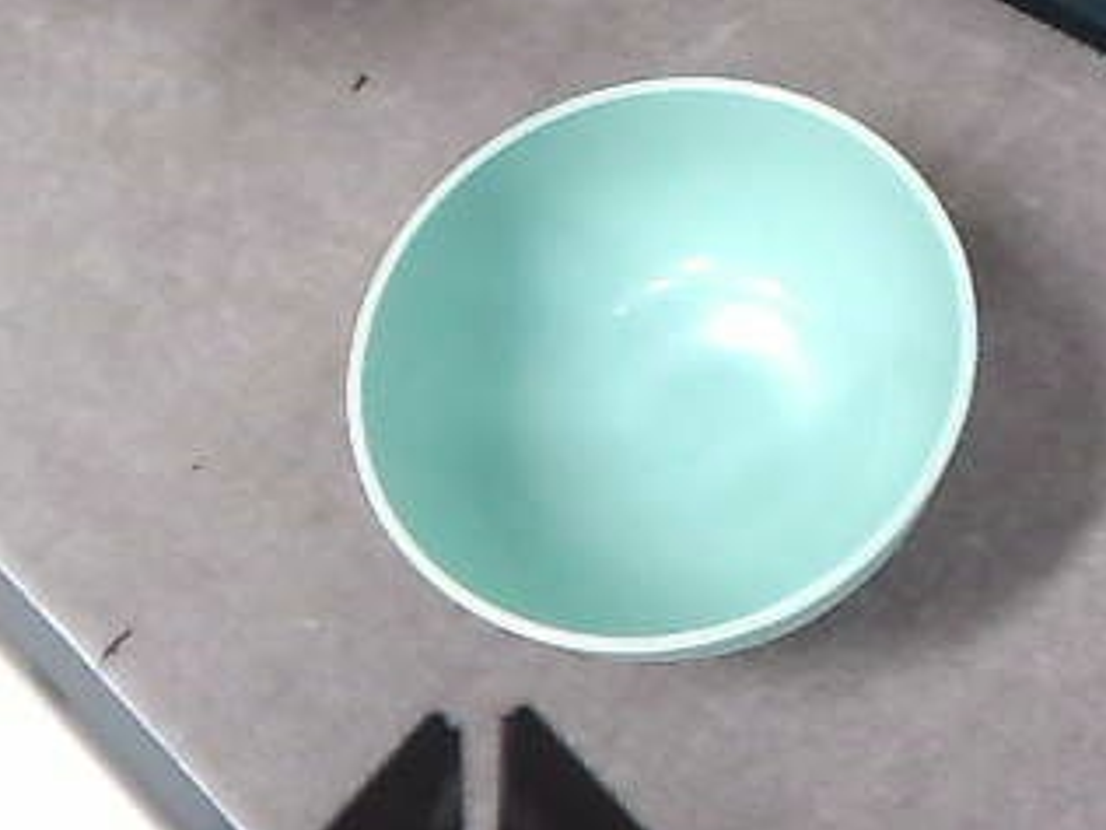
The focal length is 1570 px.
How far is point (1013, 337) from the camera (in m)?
0.334
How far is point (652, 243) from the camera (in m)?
0.343
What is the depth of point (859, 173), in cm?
29.8
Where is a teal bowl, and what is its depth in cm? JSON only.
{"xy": [659, 390], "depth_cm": 34.8}
